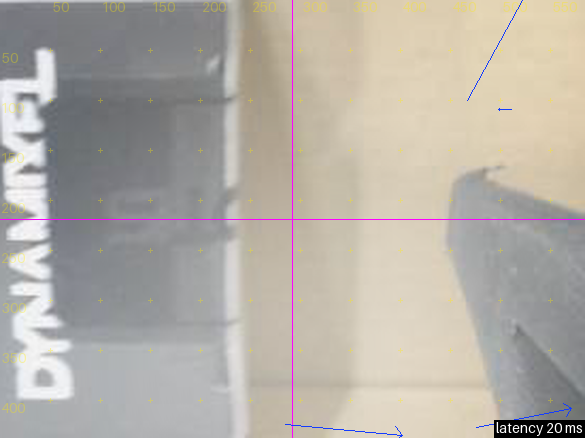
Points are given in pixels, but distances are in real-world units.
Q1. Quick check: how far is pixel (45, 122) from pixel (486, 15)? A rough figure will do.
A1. 8 cm.

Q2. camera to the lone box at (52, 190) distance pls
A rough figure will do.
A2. 16 cm.

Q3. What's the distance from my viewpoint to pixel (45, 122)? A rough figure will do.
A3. 16 cm.

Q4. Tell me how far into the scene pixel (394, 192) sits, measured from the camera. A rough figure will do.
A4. 22 cm.

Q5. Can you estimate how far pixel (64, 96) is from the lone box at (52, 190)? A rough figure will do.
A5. 1 cm.

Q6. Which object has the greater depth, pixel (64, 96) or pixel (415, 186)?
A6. Pixel (415, 186).

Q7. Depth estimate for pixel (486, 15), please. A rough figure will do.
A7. 21 cm.

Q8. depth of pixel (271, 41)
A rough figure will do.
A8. 21 cm.

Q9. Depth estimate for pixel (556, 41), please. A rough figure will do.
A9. 21 cm.

